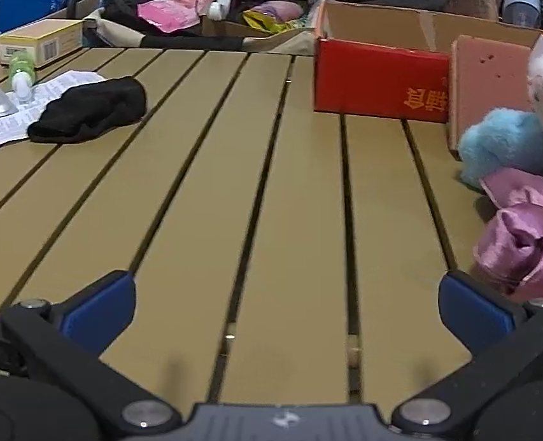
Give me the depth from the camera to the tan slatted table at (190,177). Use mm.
Roughly 350 mm.
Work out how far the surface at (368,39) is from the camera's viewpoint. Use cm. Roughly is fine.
Estimated at 63 cm.
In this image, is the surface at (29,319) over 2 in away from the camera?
Yes
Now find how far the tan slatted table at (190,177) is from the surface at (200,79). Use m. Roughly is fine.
The distance is about 0.22 m.
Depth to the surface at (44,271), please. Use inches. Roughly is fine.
The depth is 10 in.
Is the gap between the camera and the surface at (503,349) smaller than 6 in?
Yes
